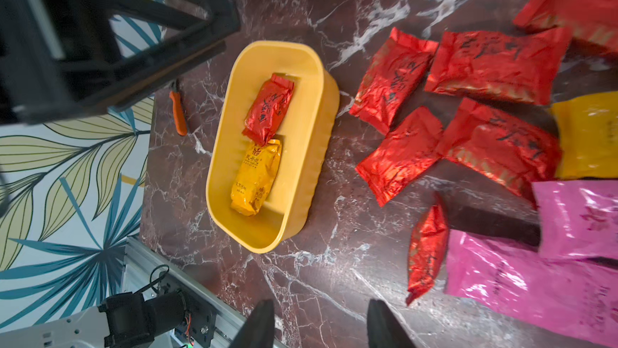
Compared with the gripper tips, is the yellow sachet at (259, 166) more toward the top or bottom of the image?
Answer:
The yellow sachet at (259, 166) is nearer the top of the image than the gripper tips.
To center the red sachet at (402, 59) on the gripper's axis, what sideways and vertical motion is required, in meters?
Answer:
The in-plane displacement from the gripper axis to the red sachet at (402, 59) amounts to 0.087 meters to the right and 0.075 meters up.
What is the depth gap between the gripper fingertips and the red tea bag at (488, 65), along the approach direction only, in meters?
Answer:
About 0.165 meters along the axis.
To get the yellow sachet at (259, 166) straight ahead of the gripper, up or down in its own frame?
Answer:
Go down.
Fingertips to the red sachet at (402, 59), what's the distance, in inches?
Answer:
About 9.8 inches from the red sachet at (402, 59).
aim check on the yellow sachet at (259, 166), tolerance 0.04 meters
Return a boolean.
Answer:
false
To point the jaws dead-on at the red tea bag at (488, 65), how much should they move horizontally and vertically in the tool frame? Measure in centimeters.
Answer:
You'd move 14.5 centimeters to the right and 7.3 centimeters up.
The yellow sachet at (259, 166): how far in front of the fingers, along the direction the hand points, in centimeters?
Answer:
It's 25.4 centimeters.
